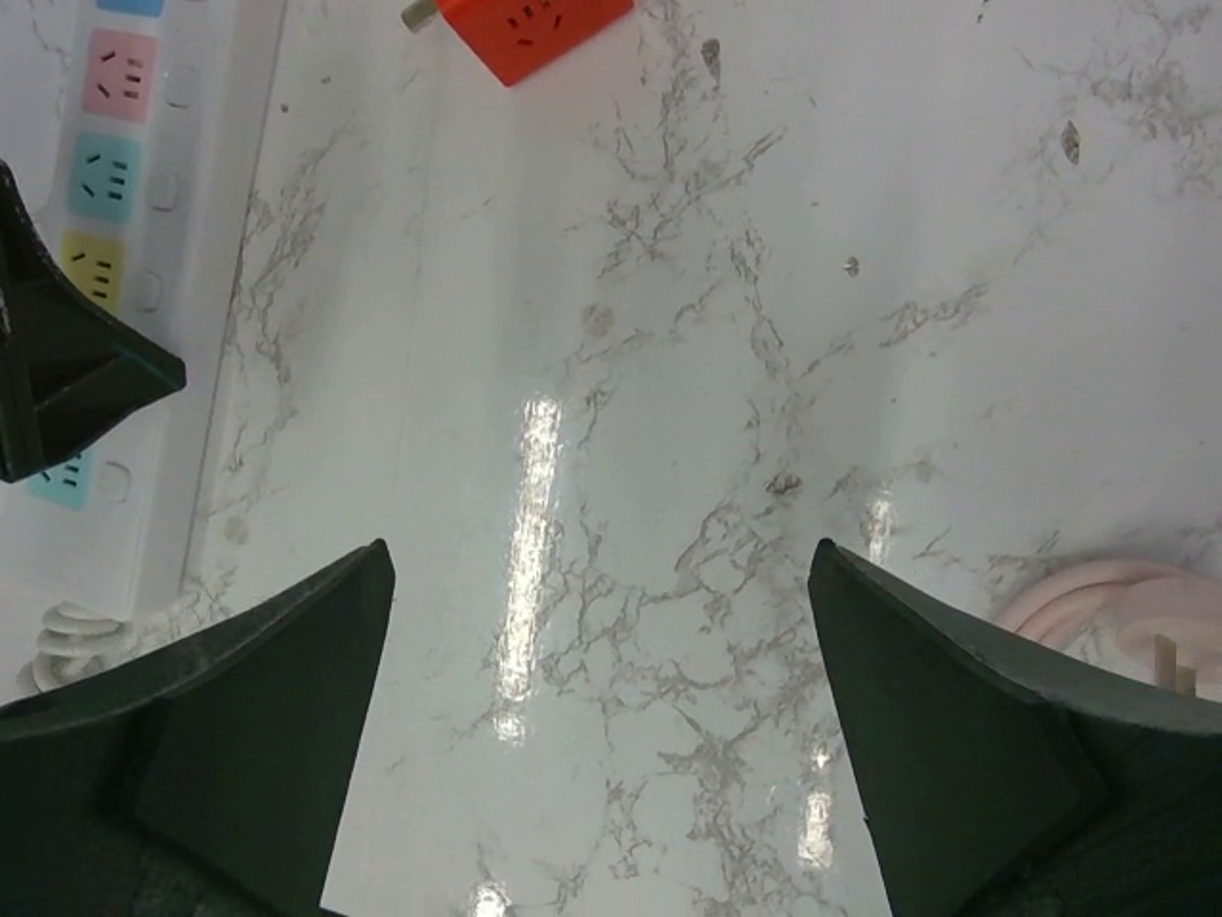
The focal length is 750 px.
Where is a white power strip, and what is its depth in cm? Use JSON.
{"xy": [172, 75], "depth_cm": 30.3}
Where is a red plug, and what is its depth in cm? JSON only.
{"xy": [516, 37], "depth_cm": 26.7}
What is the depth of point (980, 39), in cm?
25.6
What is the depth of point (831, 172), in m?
0.270
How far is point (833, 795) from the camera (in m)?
0.284
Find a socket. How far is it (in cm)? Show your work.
Location: (104, 180)
Endpoints: (97, 219), (111, 136)
Apparent span = √((111 - 97)² + (219 - 136)²) = 84 px
Physical span ≈ 3.5 cm
Distance = focal length · physical span / apparent span = 750 · 3.5 / 84 = 31.2 cm
